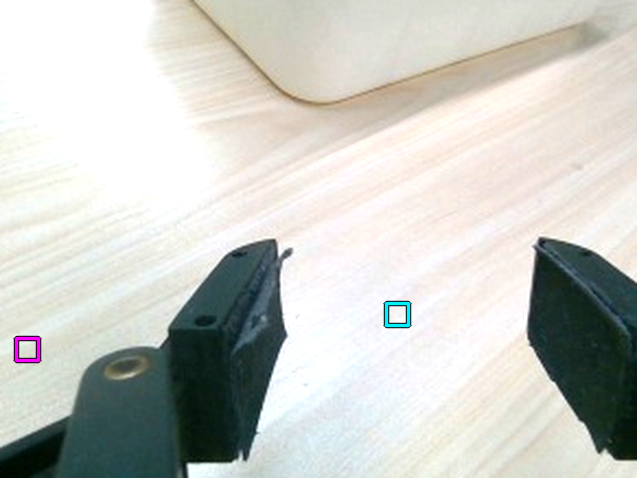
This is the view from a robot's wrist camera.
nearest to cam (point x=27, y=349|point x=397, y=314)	point x=27, y=349
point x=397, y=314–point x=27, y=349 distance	11.8 cm
